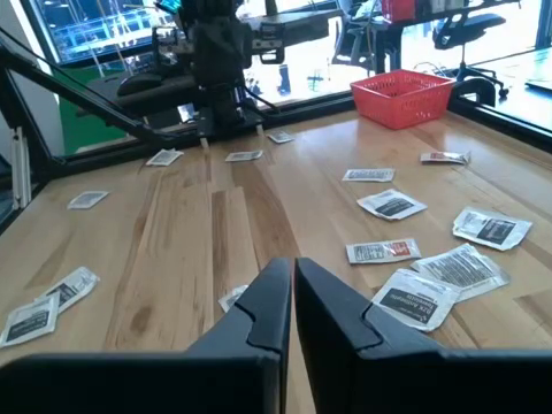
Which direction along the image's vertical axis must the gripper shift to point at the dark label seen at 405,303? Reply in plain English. Direction: down.
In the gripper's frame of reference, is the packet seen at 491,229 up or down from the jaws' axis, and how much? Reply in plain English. It's 8.1 centimetres down.
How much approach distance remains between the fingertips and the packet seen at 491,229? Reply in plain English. That'd be 21.4 centimetres.
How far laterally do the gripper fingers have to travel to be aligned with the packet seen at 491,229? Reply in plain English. Maybe 19.9 centimetres to the right.
